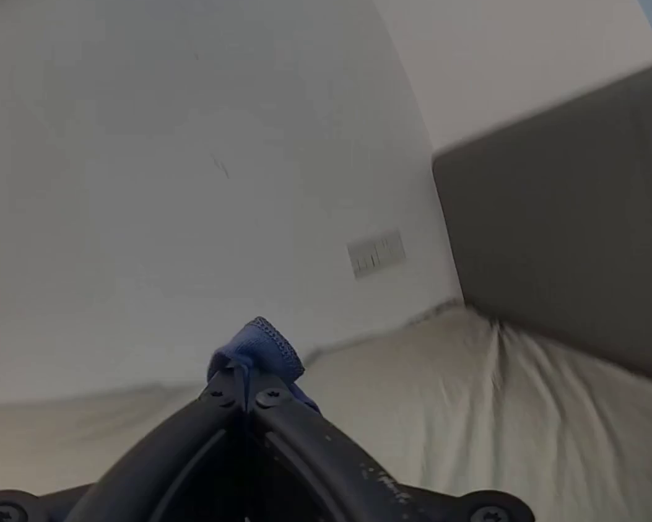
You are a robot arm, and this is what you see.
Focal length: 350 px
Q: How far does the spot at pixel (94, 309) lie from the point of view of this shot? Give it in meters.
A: 0.982 m.
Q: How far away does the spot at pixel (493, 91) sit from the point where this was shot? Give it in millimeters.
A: 732 mm.
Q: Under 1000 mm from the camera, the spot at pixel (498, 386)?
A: Yes.
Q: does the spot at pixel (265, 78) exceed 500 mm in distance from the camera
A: Yes.
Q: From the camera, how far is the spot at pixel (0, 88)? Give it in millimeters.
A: 818 mm.
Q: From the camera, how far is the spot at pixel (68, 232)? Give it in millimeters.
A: 939 mm.
